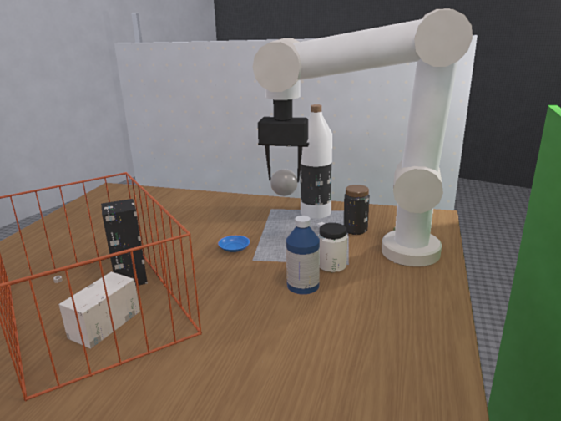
What's the spatial distance between the box at x=98, y=309 and the bottle at x=316, y=167? No need to be exact.
Answer:
~680 millimeters.
Does the bottle at x=316, y=167 or the box at x=98, y=309 sit farther from the camera?
Answer:
The bottle.
distance from camera to the point at x=250, y=406? No need to be exact.
Answer:
~702 millimeters.
Estimate the real-world distance between the jar at x=356, y=209 and the point at x=420, y=114. No need to be exact.
Answer:
~312 millimeters.
How far does the point at x=333, y=268 sit from the point at x=250, y=406? No need to be exact.
Answer:
~413 millimeters.
